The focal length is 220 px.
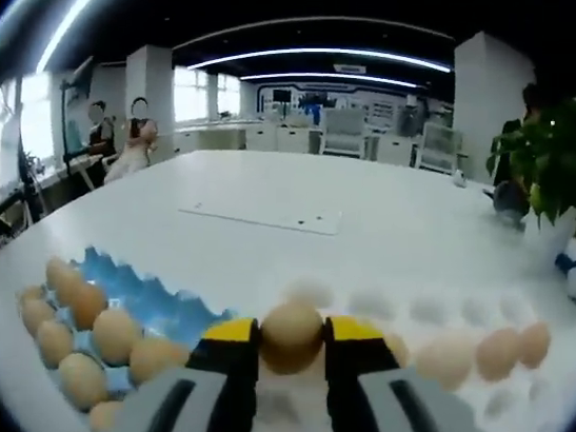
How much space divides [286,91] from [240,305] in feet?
19.20

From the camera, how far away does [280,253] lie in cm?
27.4

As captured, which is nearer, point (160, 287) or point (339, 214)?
point (160, 287)

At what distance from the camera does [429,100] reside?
5.16 m

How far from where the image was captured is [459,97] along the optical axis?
2.23 m

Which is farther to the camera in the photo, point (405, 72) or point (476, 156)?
point (405, 72)

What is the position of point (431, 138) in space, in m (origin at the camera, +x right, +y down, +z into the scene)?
(1.599, -0.870, 1.997)

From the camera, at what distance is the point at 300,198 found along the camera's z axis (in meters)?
0.44

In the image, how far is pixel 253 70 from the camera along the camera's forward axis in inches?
217.89

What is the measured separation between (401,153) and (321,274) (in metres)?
2.34

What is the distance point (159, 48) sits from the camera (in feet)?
9.01

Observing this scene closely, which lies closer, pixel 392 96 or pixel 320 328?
pixel 320 328

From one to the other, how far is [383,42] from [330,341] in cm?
505.8

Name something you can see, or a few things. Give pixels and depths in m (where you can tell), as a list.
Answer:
- blue egg tray (158, 302): 0.162 m
- potted plant (569, 155)
- white tray (374, 308): 0.191 m
- tan egg (291, 334): 0.096 m

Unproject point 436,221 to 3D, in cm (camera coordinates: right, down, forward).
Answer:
(28.1, 1.1, 35.3)

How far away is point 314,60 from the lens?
510.3 centimetres

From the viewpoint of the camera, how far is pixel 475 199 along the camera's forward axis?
0.48m

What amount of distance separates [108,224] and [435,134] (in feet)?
9.05
